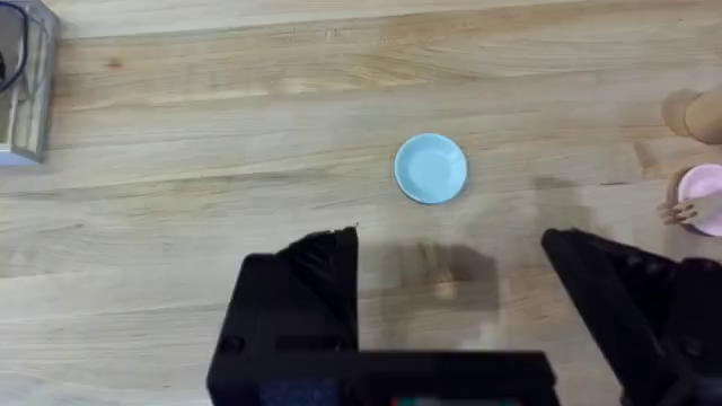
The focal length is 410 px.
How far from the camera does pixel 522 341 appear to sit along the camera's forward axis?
16.79 inches

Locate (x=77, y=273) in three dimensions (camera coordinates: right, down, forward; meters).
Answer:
(-0.301, 0.071, 0.440)

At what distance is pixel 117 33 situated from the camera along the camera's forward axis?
1.623 ft

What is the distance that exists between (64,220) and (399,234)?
0.368 metres

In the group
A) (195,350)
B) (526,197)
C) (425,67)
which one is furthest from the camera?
(425,67)

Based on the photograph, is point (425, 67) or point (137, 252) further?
point (425, 67)

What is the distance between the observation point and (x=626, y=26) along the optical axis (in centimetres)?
49.7

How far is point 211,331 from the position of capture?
0.428 m

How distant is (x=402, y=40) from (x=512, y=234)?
0.261 meters

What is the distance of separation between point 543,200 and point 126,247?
459mm

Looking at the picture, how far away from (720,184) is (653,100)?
0.380 ft

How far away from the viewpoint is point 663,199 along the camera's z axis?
456 millimetres

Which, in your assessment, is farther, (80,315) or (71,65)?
(71,65)

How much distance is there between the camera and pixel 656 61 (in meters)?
0.488

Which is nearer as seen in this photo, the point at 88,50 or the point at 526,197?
the point at 526,197

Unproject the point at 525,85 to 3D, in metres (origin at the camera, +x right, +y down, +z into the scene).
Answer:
(0.196, -0.143, 0.482)

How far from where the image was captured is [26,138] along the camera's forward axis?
451 mm

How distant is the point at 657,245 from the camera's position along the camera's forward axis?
446 mm

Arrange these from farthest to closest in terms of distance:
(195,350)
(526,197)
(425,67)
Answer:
(425,67) > (526,197) > (195,350)

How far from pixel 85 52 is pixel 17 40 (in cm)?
6.2

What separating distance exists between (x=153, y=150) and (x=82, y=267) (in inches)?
5.77

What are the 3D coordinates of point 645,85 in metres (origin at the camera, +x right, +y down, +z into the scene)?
(0.338, -0.143, 0.482)

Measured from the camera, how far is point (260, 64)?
487mm
